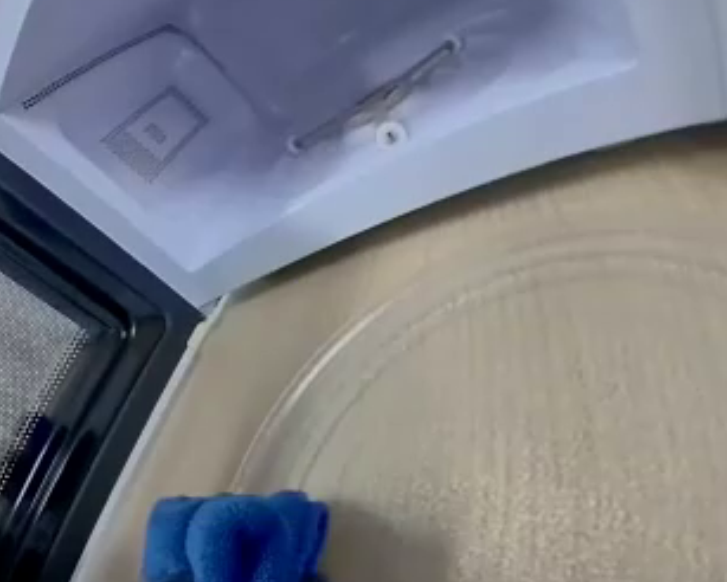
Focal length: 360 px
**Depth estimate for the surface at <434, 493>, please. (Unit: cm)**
About 11cm.

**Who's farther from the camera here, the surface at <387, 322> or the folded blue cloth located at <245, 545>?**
The surface at <387, 322>.

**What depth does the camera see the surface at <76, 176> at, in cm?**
About 20cm.

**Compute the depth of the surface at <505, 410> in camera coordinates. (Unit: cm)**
About 12cm.

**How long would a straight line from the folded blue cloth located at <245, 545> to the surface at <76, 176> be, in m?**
About 0.25m.

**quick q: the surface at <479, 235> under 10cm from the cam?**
Nope.

